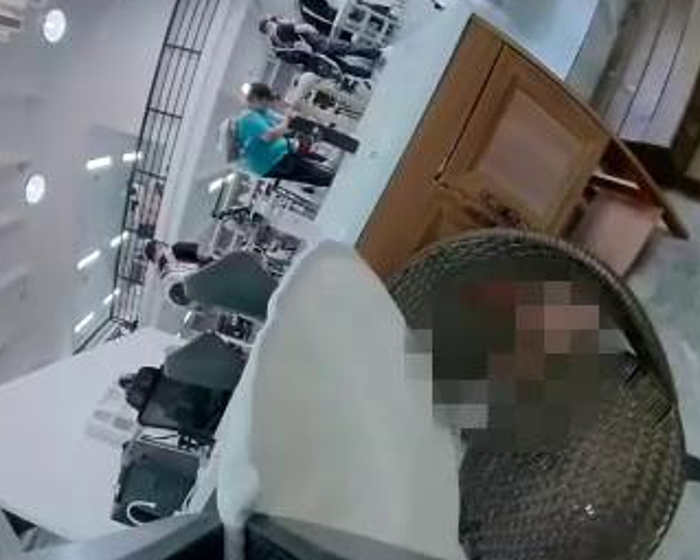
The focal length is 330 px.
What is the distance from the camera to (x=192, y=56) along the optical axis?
5279 millimetres

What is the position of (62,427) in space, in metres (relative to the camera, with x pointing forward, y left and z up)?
(2.550, 3.233, -1.592)

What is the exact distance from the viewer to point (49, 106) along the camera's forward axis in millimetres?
4145

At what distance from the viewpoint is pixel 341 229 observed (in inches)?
28.65

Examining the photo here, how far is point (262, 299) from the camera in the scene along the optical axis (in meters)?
1.223

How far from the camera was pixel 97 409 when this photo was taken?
124.86 inches

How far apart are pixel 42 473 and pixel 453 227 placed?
3.707 m

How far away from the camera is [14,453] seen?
177.3 centimetres

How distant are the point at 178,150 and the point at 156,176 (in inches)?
31.82

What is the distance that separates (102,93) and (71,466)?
6523mm

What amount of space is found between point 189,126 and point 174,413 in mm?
5685

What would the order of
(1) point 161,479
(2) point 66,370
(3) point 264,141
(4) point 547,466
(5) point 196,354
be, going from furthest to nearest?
(2) point 66,370
(3) point 264,141
(1) point 161,479
(5) point 196,354
(4) point 547,466

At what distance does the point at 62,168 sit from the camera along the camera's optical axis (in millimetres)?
4687

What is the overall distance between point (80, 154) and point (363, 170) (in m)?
6.993

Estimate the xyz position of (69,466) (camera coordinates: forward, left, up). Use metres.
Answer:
(2.131, 2.746, -1.807)

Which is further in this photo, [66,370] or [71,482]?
[66,370]

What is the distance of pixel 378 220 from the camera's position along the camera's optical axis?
63.7 centimetres

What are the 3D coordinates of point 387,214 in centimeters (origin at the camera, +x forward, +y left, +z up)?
(63.4, -6.9, 12.0)

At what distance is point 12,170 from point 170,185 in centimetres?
301.0

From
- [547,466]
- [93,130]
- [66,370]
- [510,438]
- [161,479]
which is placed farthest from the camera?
[93,130]

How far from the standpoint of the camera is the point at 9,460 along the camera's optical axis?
167.0 centimetres

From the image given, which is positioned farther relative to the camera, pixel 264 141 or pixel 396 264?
pixel 264 141
